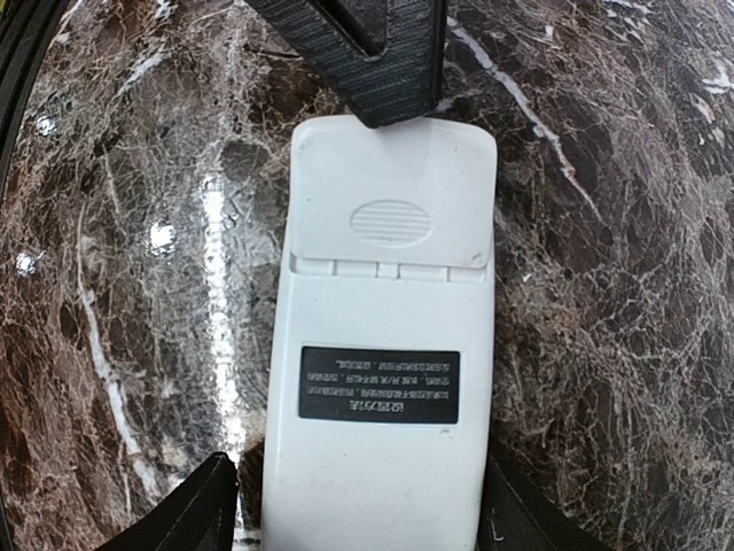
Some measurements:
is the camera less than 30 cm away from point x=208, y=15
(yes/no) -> yes
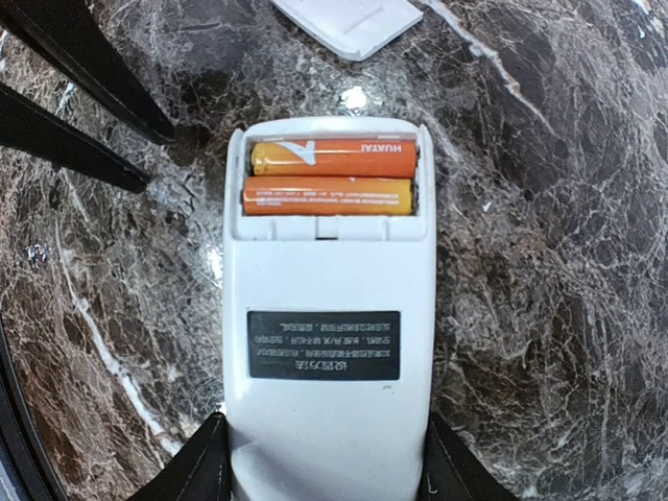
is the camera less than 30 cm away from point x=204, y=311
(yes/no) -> yes
